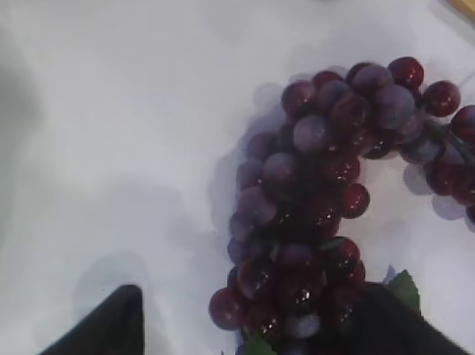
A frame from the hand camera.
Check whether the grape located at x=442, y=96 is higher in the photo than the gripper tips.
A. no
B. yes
B. yes
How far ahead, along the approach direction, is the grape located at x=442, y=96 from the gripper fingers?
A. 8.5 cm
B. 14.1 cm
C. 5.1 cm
B. 14.1 cm
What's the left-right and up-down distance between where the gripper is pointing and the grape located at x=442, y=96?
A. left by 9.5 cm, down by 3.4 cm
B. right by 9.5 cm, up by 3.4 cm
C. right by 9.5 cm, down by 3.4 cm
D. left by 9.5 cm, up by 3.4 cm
B. right by 9.5 cm, up by 3.4 cm
